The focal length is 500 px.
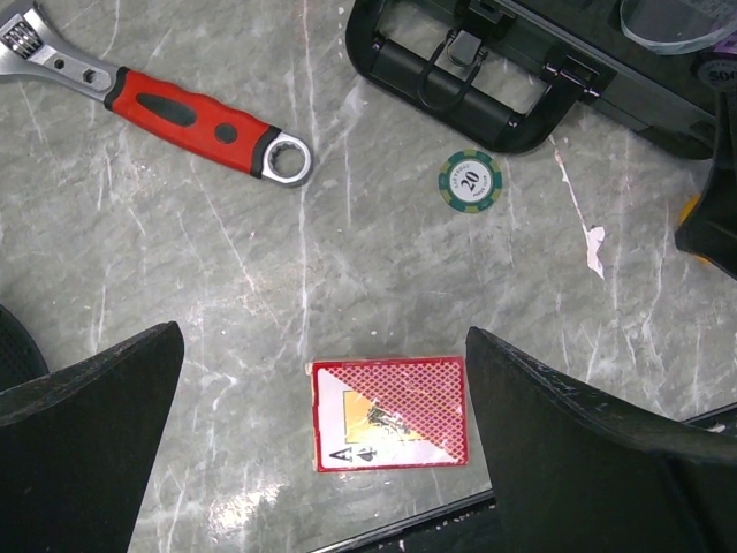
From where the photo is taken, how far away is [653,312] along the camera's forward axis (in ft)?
1.066

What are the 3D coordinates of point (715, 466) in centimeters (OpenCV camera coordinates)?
(3.5, 1.9, 5.2)

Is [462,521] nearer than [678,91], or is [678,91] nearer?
[678,91]

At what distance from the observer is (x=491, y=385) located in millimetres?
126

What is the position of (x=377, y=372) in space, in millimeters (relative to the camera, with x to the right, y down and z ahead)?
(5, 57, 294)

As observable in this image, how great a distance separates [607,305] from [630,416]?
0.263m

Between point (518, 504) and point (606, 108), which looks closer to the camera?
point (518, 504)

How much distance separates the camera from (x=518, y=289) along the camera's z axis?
321mm

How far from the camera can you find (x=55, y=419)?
82 mm

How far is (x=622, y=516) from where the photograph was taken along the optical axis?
6.8 cm

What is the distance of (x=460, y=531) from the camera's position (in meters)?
0.313

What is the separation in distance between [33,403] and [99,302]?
0.253 m

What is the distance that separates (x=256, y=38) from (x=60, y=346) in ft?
0.771

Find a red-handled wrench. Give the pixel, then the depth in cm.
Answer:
(166, 108), 29.8 cm

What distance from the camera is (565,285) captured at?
0.323 meters

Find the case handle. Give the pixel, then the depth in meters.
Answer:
[460,88], 0.298 meters

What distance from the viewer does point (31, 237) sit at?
307 millimetres

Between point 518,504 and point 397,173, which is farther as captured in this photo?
point 397,173

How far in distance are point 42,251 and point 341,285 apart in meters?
0.194

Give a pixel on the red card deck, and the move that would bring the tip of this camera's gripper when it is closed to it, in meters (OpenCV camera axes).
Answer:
[387,411], offset (0.025, 0.061, 0.145)
